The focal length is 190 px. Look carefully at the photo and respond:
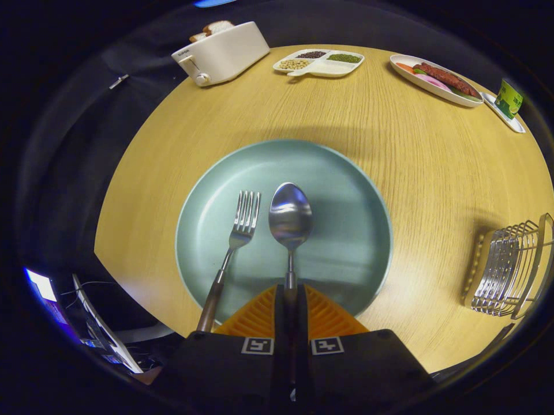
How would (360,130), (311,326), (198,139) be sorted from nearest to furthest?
1. (311,326)
2. (360,130)
3. (198,139)

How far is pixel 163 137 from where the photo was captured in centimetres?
31.1

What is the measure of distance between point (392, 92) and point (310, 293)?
1.053 ft

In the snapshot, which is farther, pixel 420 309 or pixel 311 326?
pixel 420 309

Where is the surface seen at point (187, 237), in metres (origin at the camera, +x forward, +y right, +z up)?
(0.183, -0.096, -0.035)

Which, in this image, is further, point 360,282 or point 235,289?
point 235,289

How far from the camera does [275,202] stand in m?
0.170

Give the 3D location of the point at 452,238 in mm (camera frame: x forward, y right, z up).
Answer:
(122, 170, -33)

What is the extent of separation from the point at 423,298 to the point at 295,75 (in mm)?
377

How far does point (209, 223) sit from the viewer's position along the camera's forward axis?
0.631ft

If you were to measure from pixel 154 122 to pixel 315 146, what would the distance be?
17.81 inches

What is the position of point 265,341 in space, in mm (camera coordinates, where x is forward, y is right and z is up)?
(61, -7, -65)

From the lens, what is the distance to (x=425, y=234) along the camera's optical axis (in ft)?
0.444

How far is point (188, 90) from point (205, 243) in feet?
1.572

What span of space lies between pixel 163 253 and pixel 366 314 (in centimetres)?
25.1

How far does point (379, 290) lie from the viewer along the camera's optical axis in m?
0.114

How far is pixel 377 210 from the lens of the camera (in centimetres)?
13.8

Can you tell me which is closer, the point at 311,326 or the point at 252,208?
the point at 311,326

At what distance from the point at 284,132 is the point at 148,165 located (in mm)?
269

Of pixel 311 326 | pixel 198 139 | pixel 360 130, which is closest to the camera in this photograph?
pixel 311 326

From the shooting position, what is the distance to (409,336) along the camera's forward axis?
4.09 inches

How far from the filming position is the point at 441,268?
0.118m

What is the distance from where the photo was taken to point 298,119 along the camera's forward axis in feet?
0.716
